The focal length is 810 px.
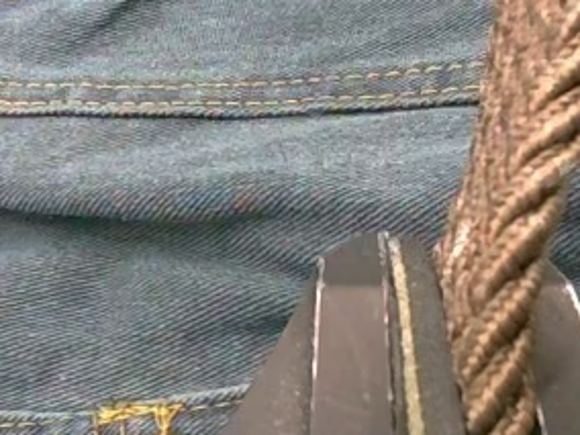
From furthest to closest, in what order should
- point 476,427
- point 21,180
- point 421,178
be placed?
point 21,180, point 421,178, point 476,427

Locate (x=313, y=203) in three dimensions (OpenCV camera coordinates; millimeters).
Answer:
(4, -2, 133)

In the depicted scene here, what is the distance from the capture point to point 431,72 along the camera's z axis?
0.147m

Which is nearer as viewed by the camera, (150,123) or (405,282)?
(405,282)

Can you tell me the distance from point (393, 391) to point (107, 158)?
0.108 meters

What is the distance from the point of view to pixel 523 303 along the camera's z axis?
0.205 feet

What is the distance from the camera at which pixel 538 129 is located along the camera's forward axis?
61 mm

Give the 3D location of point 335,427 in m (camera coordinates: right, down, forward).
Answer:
(0.004, 0.016, 0.062)

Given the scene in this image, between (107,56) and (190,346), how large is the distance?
0.075 metres

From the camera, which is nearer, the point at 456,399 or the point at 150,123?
the point at 456,399

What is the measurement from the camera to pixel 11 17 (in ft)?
0.637

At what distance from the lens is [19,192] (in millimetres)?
162

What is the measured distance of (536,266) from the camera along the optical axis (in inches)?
2.44

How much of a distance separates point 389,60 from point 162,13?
0.057 meters

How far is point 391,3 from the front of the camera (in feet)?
0.519

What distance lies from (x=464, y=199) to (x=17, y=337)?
105mm

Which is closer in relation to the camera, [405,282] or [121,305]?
[405,282]

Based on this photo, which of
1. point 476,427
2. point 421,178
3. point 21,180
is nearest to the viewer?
point 476,427

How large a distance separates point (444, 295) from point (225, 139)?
0.293 feet

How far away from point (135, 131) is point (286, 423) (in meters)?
0.110

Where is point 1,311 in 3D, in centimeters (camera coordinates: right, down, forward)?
(-5.3, 1.7, 15.5)

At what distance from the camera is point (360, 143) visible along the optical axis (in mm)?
141

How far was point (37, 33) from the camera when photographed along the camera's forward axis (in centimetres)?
18.9
